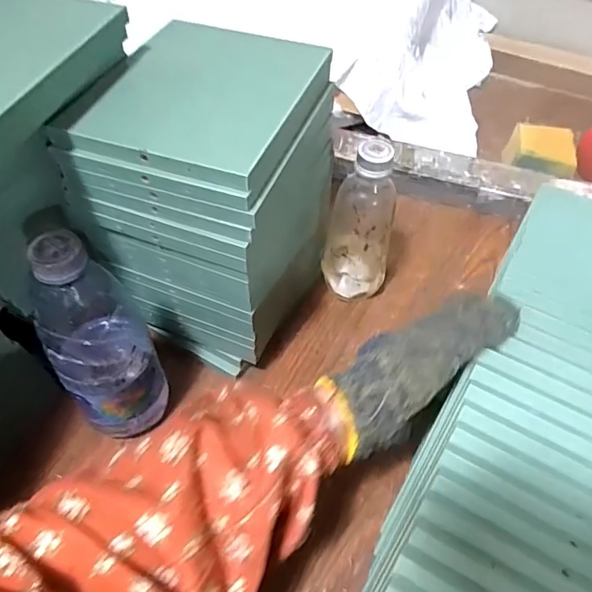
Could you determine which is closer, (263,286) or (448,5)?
(263,286)

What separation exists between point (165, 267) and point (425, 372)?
20.8 centimetres

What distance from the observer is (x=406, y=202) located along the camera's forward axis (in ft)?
2.00

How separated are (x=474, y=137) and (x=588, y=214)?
1.017 ft

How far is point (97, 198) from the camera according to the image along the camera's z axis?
0.35 metres

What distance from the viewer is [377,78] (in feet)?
2.12

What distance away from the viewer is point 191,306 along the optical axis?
422 mm

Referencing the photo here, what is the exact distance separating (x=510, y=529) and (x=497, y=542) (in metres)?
0.01

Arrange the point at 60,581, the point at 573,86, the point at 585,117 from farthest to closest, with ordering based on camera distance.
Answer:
the point at 573,86, the point at 585,117, the point at 60,581

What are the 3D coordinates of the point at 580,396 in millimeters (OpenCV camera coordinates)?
(174, 61, 313)

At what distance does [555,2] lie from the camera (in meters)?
0.83

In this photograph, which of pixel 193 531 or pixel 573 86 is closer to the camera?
pixel 193 531

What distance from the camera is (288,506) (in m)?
0.29

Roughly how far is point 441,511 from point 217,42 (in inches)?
14.90

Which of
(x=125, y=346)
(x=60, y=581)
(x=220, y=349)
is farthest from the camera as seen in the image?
(x=220, y=349)

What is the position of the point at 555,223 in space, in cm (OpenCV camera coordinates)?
(19.9, -5.5, 39.3)

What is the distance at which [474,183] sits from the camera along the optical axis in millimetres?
583

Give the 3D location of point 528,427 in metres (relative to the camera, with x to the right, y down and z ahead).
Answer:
(0.136, 0.077, 0.300)

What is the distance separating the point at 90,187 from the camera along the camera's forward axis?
0.35m

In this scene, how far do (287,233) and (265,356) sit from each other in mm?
126

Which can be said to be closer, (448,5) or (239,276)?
(239,276)

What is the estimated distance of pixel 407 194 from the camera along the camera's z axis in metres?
0.62

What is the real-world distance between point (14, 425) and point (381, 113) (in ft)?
1.79
